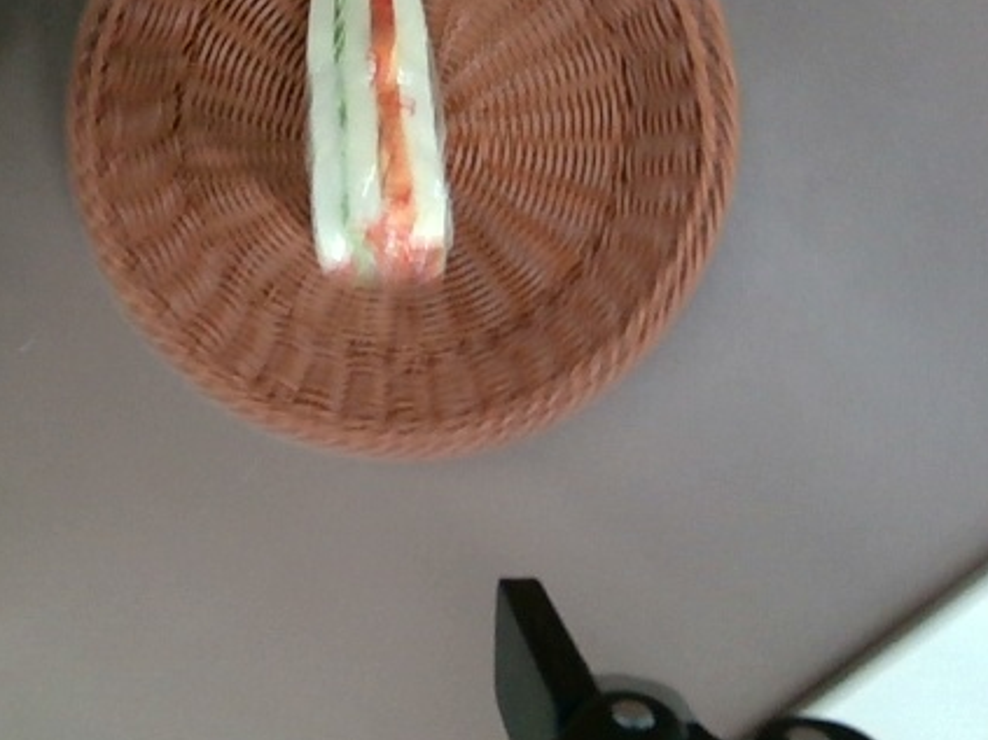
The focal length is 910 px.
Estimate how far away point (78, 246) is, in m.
0.479
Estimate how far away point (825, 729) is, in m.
0.099
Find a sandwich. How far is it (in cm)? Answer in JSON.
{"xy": [381, 122], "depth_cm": 36.8}
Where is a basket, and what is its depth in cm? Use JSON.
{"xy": [594, 15], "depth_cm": 42.5}
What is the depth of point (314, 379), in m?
0.454
